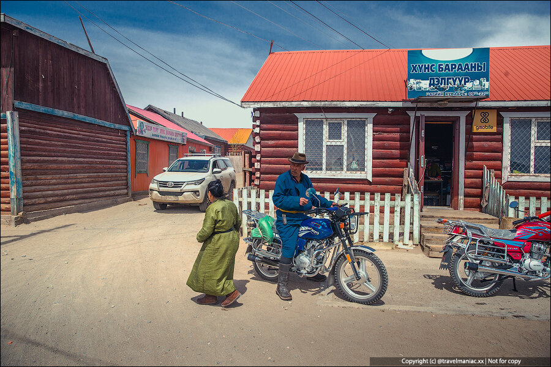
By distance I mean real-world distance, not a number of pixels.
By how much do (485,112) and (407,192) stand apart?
3.09m

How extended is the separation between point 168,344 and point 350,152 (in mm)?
7366

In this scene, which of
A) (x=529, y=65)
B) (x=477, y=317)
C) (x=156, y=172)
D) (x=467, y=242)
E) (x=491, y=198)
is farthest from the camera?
(x=156, y=172)

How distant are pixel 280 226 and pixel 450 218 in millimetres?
4971

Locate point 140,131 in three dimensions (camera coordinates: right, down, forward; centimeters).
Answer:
(-629, -244, 1555)

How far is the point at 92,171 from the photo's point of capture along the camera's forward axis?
1182 cm

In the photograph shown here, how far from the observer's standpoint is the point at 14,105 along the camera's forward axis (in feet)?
28.4

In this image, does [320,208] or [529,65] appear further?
[529,65]

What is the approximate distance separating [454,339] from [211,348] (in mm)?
2456

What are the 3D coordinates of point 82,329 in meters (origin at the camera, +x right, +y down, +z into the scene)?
(-2.07, 1.57, 3.59)

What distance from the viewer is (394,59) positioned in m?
11.4

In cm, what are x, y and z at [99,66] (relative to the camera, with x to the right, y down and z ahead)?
(-633, -421, 1199)

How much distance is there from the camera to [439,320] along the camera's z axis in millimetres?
3889

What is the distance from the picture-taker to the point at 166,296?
455 centimetres

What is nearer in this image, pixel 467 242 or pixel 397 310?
pixel 397 310

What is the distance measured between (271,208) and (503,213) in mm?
5447

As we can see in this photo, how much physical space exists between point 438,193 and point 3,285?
40.2ft

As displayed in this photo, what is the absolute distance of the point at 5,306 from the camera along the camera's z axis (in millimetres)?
2076

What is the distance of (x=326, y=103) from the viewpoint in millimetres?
9008

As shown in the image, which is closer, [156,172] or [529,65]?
[529,65]

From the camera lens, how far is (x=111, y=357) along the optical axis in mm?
3055

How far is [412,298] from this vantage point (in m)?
4.57

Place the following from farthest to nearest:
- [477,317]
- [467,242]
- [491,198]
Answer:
[491,198], [467,242], [477,317]
